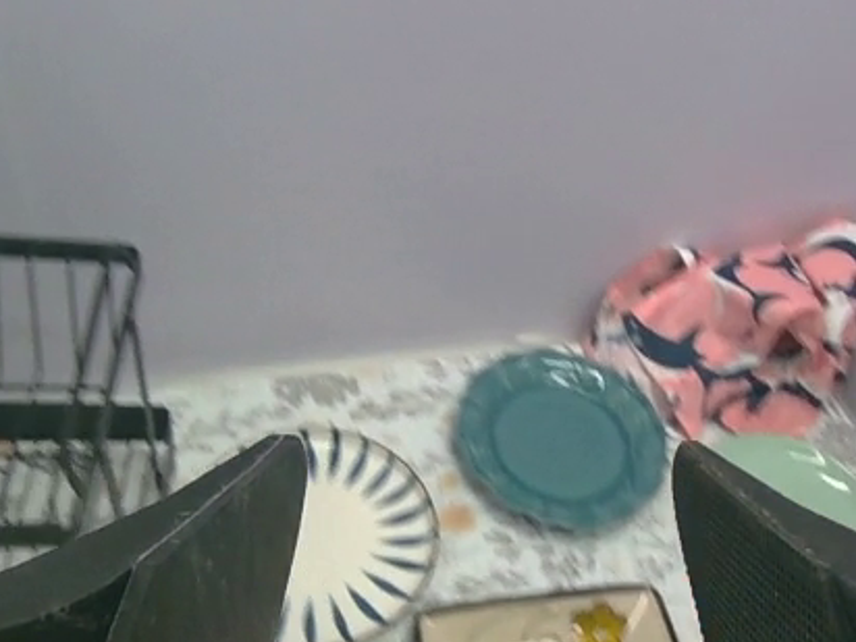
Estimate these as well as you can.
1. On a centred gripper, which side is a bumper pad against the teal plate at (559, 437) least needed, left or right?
left
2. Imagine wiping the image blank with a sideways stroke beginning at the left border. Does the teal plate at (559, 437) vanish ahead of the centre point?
no
